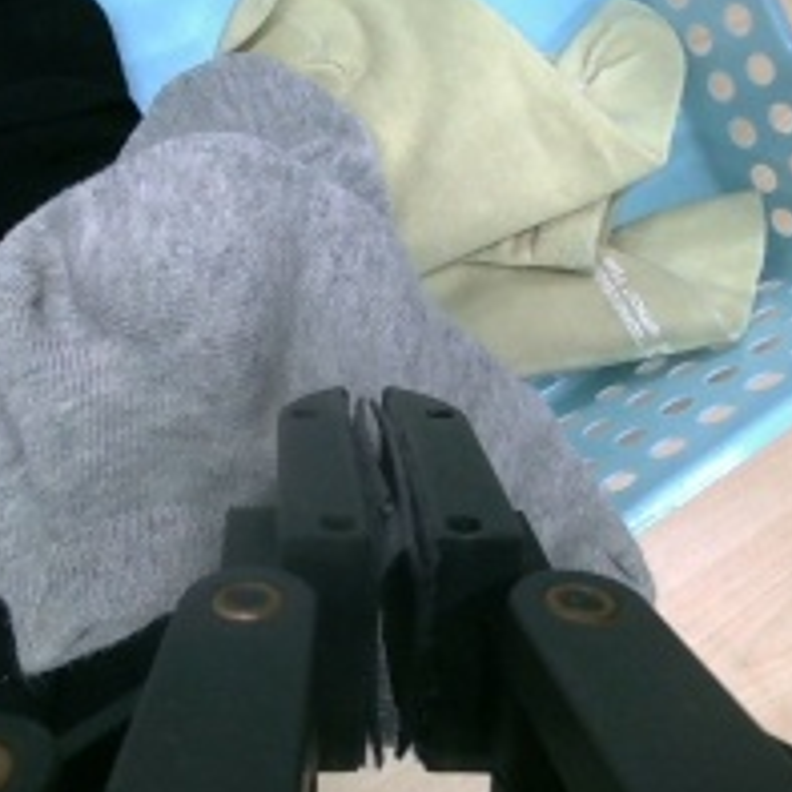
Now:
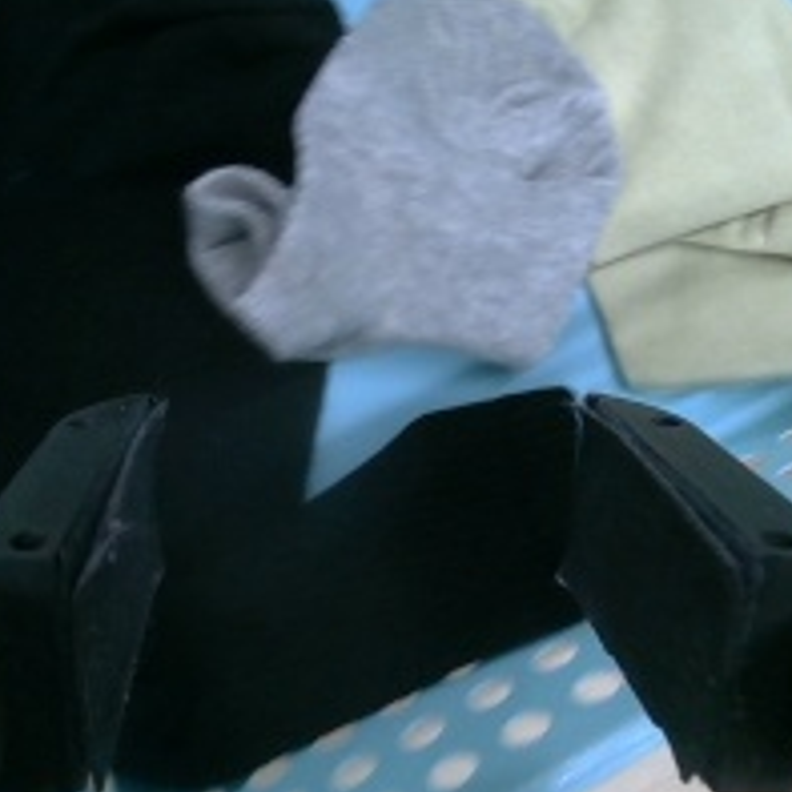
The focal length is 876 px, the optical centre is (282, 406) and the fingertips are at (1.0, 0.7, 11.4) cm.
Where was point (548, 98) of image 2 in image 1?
[326, 155]
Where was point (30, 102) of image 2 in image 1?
out of view
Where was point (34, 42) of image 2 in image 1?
out of view
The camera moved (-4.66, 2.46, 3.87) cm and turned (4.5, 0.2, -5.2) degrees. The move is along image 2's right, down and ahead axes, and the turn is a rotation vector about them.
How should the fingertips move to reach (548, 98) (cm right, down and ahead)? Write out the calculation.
In image 1: (326, 155)
Lens distortion: small
With the camera's turn undone = (326, 155) rotated by (-4.5, -0.2, 5.2) degrees = (341, 233)
Disparity in x = 341 - 548 = -207 px
Pixels from centre = 341 - 282 = 59 px
Depth = (focal length * move right - pixels from centre * move ahead) / disparity = (876 * (-4.66) - 59 * 3.87) / (-207) = (-4082.16 - 228.33) / (-207) = -4310.49 / (-207) = 20.8 cm
Right of the camera = (x - centre x) * depth / focal length = (548 - 282) * 20.8 / 876 = 6.3 cm
Down from the camera = (y - centre y) * depth / focal length = (98 - 406) * 20.8 / 876 = -7.3 cm
Offset = (right, down, depth) - fingertips = (6.3, -7.3, 20.8) - (1.0, 0.7, 11.4) = (5.3, -8.0, 9.4) cm
Between the fingers? no
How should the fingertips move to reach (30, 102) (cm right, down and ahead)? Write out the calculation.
In image 1: out of view, so can't triangulate
Estimated depth ~ 18.4 cm
Right of the camera = (x - centre x) * depth / focal length = (30 - 282) * 18.4 / 876 = -5.3 cm
Down from the camera = (y - centre y) * depth / focal length = (102 - 406) * 18.4 / 876 = -6.4 cm
Offset = (right, down, depth) - fingertips = (-5.3, -6.4, 18.4) - (1.0, 0.7, 11.4) = (-6.3, -7.1, 7.0) cm
Between the fingers? no
